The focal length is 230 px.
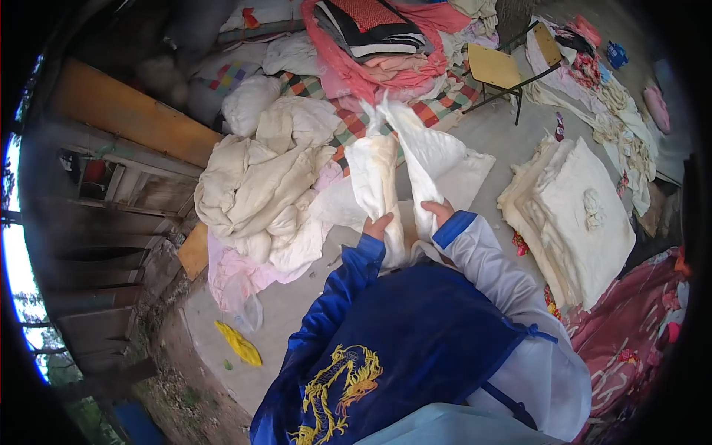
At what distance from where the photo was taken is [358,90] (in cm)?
134.1

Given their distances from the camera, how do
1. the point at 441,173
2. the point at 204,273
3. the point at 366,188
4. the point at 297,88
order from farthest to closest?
the point at 204,273 → the point at 297,88 → the point at 441,173 → the point at 366,188

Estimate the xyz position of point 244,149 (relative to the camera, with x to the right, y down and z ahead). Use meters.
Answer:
(-0.697, -0.407, 1.335)

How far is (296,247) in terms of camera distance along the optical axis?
1.519 metres

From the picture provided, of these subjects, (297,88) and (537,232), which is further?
(297,88)

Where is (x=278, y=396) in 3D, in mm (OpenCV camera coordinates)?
(-100, 252, 221)

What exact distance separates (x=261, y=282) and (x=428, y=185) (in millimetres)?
1516

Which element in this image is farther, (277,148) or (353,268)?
(277,148)

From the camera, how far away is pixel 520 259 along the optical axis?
1180 mm

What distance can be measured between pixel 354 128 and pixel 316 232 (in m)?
0.765

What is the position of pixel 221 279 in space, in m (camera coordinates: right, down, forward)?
(-1.107, 0.580, 1.643)

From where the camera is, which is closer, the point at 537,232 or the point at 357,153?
the point at 357,153

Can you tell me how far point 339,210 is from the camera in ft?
3.830

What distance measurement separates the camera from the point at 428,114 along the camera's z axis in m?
1.384

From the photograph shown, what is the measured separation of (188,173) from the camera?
61.75 inches

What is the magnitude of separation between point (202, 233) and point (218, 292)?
1.806 ft

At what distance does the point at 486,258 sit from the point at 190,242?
2.311 meters

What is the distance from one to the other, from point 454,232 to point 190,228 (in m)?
2.289

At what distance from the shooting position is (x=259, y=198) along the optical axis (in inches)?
50.15

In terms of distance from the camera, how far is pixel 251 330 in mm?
1520

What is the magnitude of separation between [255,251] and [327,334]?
122.7cm

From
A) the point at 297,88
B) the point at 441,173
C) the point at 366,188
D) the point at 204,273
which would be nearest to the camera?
the point at 366,188

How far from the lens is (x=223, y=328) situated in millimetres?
1577
